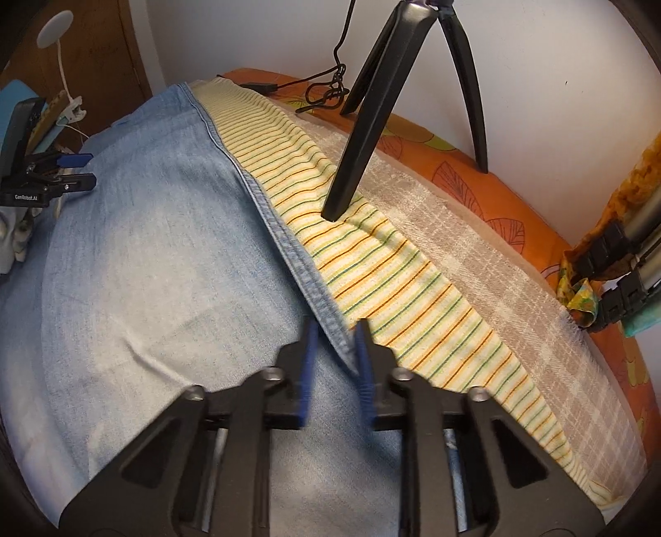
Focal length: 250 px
What is the depth value of pixel <217, 146>? 19.0cm
Now find how far the black tripod at <364, 136> is from pixel <460, 277>. 10.3cm
Does this frame include the yellow striped cloth? Yes or no? yes
